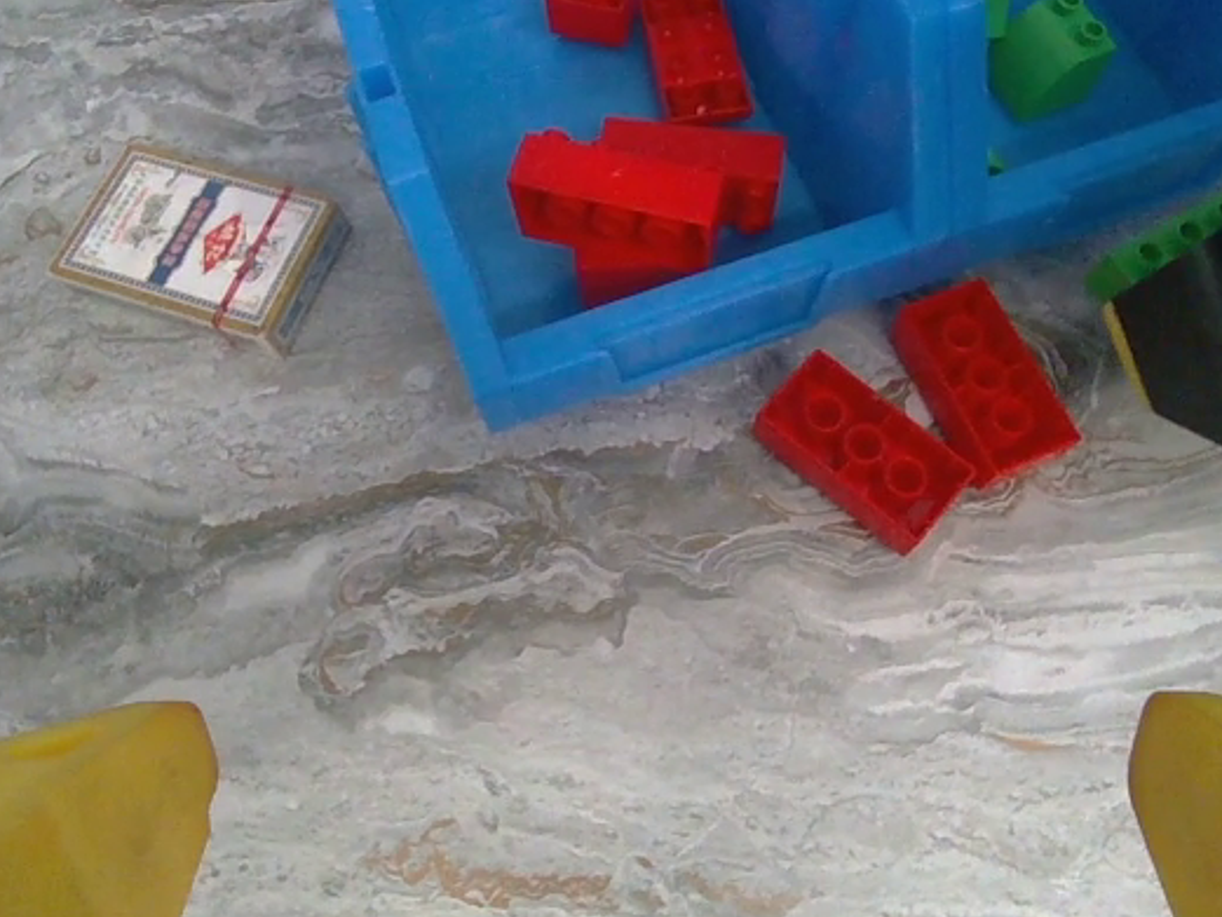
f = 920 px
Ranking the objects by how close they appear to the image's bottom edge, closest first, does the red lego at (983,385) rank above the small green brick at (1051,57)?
Yes

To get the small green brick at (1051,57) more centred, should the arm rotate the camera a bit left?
No

